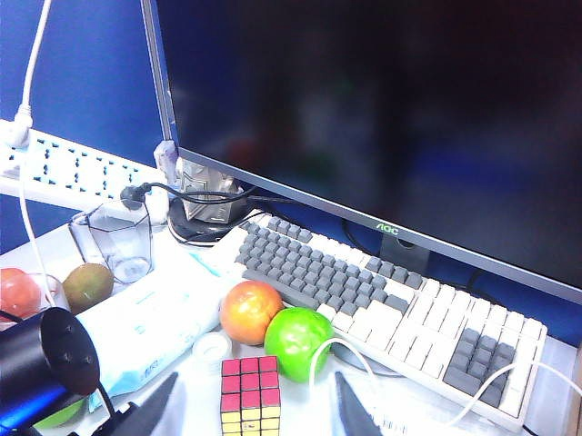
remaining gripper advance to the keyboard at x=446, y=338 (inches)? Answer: 10.9
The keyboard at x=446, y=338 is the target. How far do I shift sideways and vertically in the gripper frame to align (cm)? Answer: right: 17.7 and down: 29.0
